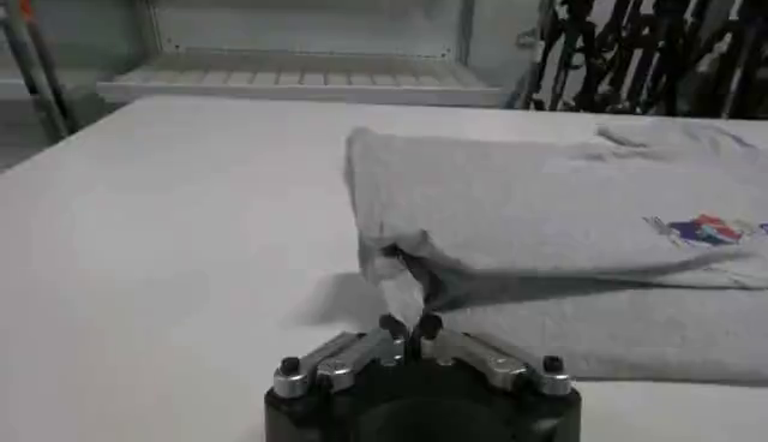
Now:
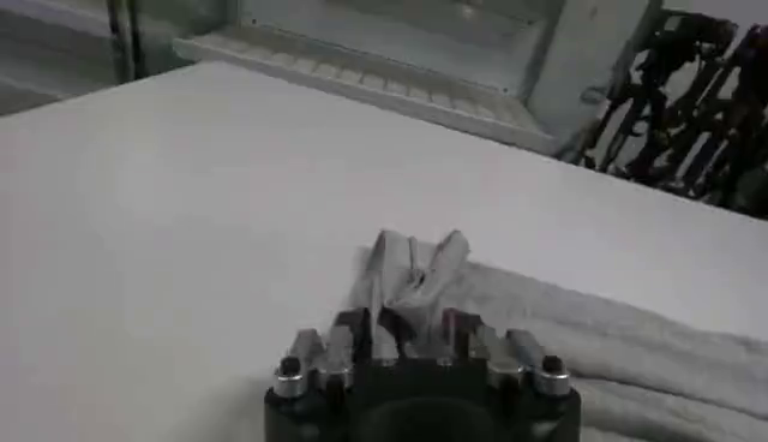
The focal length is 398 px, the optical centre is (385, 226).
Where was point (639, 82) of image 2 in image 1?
[566, 16]
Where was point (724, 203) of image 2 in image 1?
[670, 112]
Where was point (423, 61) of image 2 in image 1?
[355, 46]
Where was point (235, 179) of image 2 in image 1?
[201, 207]
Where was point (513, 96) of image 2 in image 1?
[452, 59]
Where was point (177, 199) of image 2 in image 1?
[147, 241]
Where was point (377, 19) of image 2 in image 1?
[299, 15]
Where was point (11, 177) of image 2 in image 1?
out of view
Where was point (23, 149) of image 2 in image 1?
out of view
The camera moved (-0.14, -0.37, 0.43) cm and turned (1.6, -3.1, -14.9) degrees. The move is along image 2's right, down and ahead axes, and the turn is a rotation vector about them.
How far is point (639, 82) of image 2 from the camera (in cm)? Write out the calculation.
Match in image 1: (566, 16)
Lens distortion: small
Corrected for the turn = (566, 16) rotated by (-1.6, 3.1, 14.9) degrees = (638, 81)
Parallax in x = 638 - 639 = -1 px, too small to triangulate
Depth ≈ 103.9 cm
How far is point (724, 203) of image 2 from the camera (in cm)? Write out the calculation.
Match in image 1: (670, 112)
Lens distortion: small
Corrected for the turn = (670, 112) rotated by (-1.6, 3.1, 14.9) degrees = (722, 202)
Parallax in x = 722 - 724 = -2 px, too small to triangulate
Depth ≈ 121.9 cm
